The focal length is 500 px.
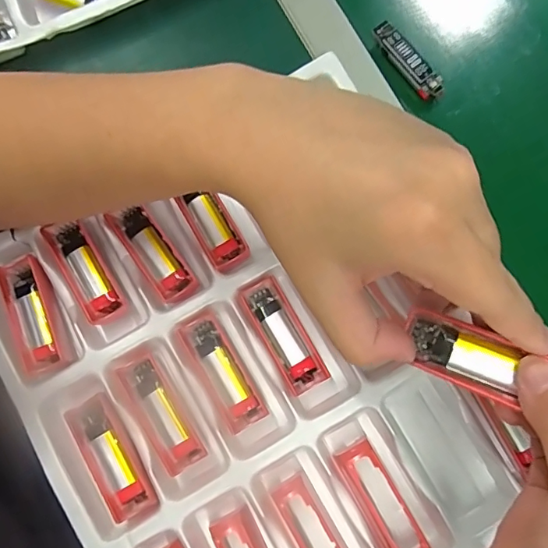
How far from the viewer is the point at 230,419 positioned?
1.064ft

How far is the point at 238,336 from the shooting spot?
0.34 meters

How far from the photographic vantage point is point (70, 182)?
0.26 metres

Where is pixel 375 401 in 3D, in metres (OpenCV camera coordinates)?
(0.066, 0.084, 0.322)

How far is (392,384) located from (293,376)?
6.5cm

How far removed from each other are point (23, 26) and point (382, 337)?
0.36 meters

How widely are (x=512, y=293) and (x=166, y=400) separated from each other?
0.23 meters

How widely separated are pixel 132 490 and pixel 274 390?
4.36 inches

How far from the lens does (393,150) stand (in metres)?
0.18

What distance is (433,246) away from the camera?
0.17 m

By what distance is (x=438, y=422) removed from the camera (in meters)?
0.34

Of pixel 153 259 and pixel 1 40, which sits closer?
pixel 153 259

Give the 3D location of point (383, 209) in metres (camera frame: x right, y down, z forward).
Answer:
(0.038, -0.022, 0.172)

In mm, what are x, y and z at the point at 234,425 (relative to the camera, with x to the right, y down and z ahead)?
(-26, 100, 324)

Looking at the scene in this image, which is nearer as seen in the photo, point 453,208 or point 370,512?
point 453,208

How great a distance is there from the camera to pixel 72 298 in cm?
34.9

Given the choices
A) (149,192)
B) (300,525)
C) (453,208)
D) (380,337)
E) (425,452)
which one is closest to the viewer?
(453,208)

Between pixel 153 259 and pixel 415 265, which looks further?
pixel 153 259

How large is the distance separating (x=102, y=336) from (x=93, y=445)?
0.07m

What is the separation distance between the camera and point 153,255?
0.35 meters

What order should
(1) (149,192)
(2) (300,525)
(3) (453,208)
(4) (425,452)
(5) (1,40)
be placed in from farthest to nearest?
(5) (1,40), (4) (425,452), (2) (300,525), (1) (149,192), (3) (453,208)

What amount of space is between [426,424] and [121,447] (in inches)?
8.12

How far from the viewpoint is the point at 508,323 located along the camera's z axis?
18.8 centimetres
